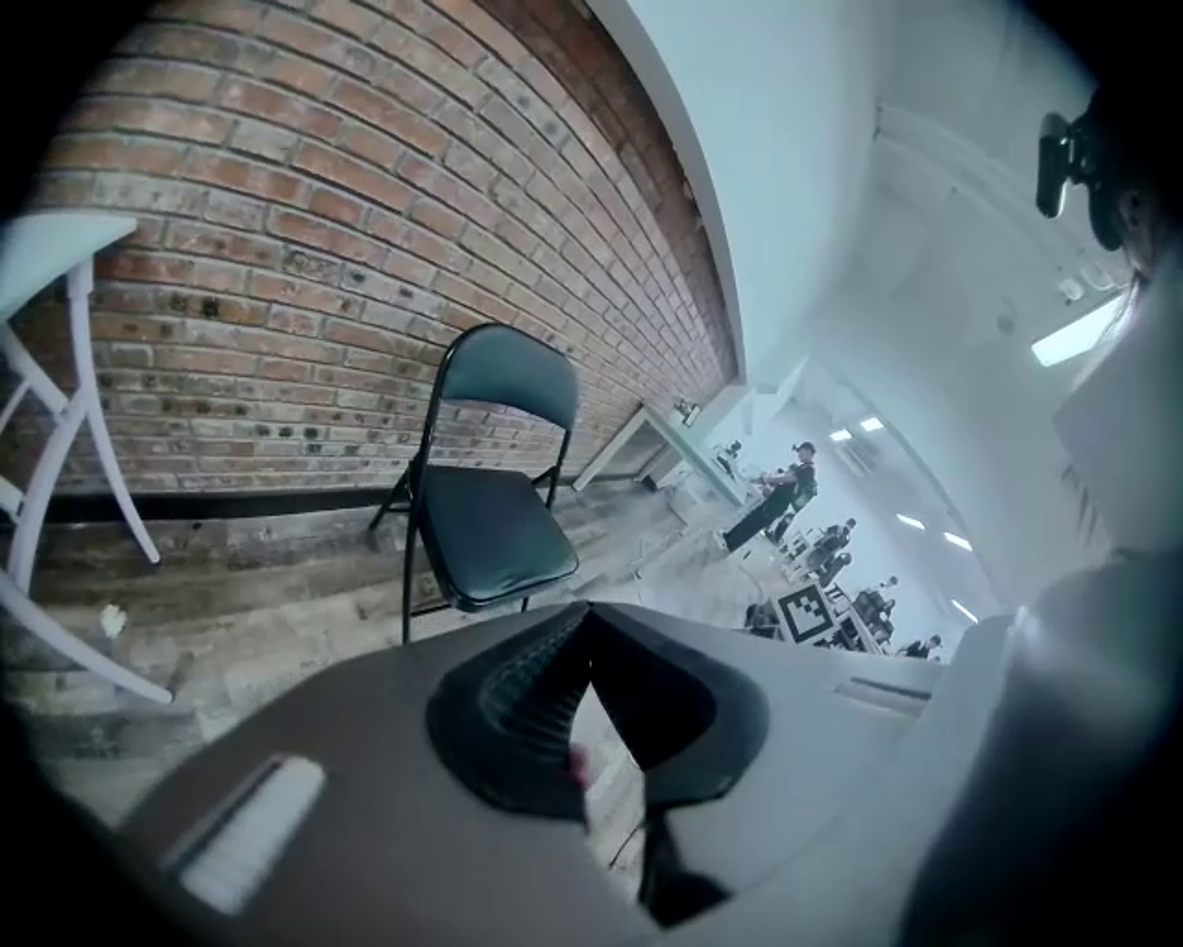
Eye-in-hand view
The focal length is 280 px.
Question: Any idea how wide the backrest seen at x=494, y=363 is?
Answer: Roughly 177 mm

